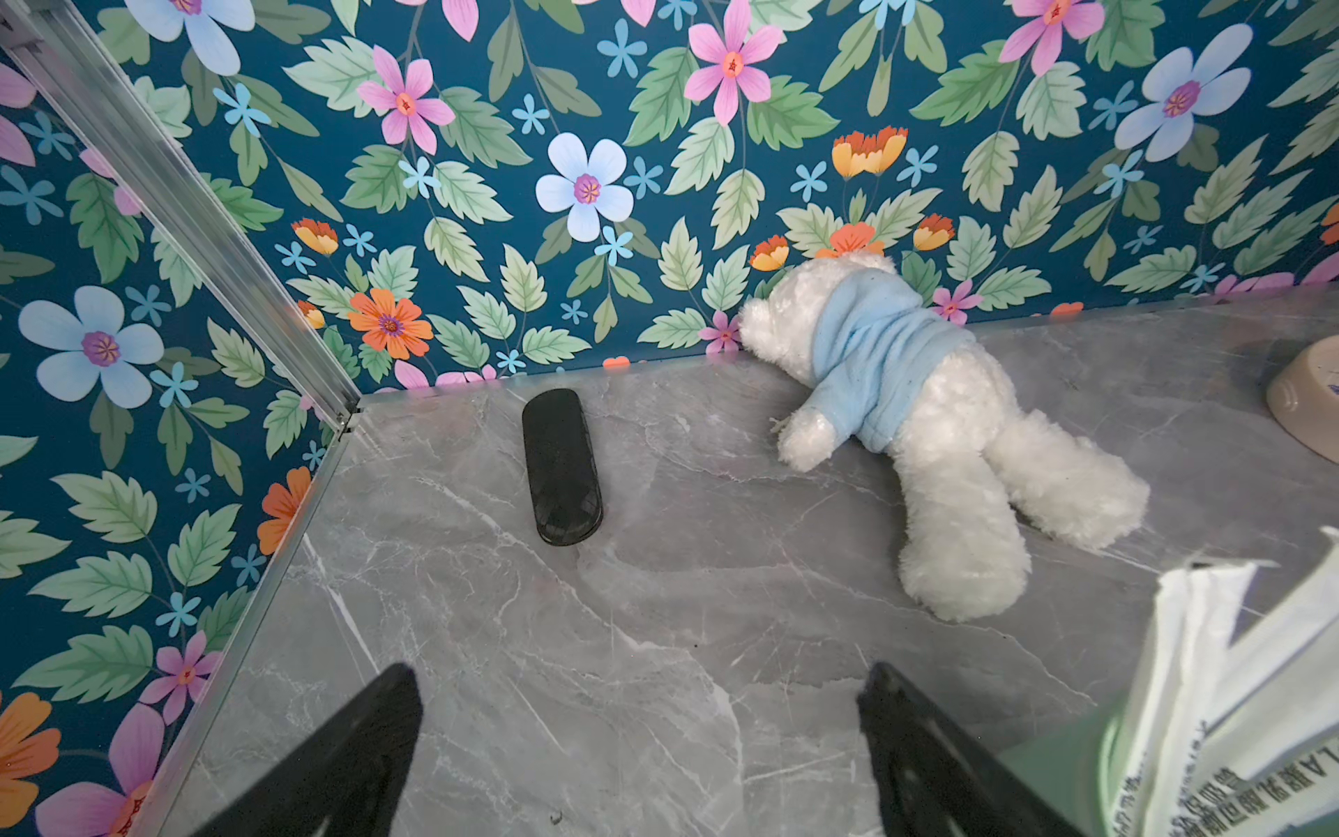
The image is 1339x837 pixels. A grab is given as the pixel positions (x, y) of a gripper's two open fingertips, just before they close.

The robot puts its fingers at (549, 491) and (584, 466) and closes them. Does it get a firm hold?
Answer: No

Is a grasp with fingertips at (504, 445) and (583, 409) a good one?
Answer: No

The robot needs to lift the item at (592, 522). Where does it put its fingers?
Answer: [[524, 483], [607, 458]]

